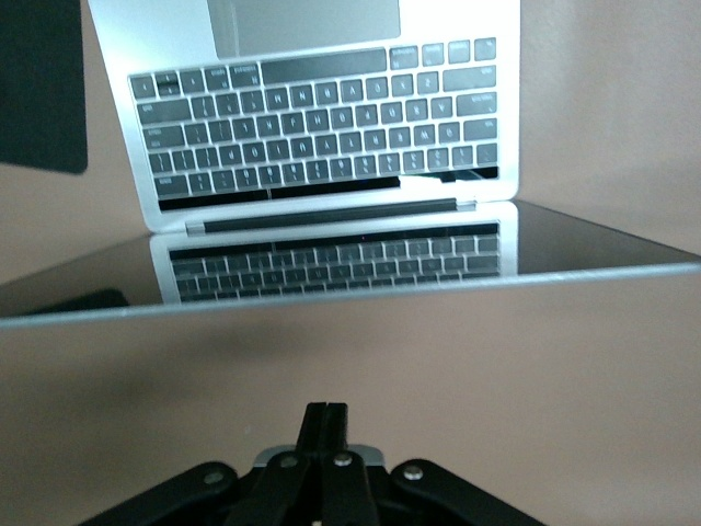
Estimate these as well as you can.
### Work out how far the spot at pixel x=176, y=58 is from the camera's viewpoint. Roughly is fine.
31 centimetres

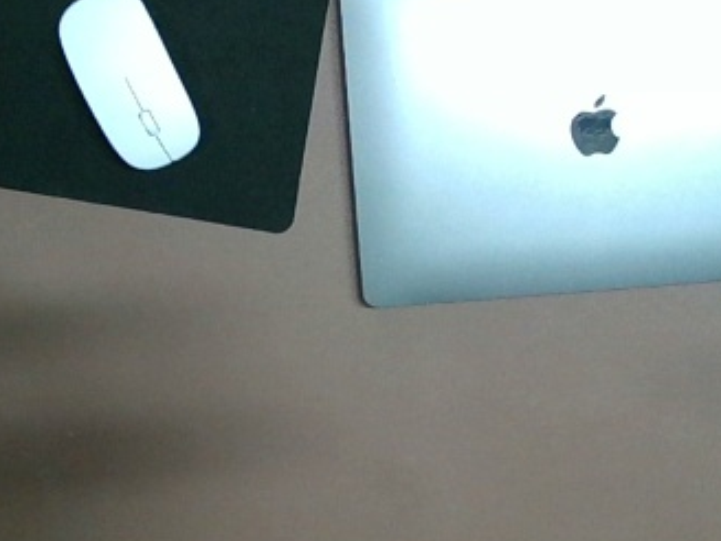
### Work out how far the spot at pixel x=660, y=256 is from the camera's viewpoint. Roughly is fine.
56 centimetres

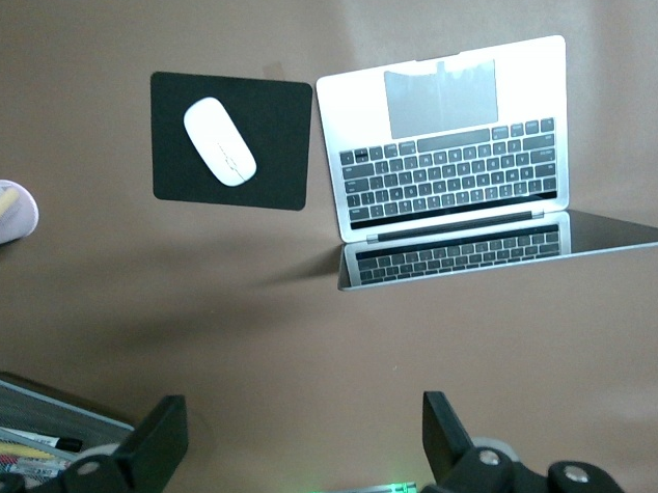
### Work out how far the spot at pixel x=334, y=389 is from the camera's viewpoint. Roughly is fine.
60 centimetres

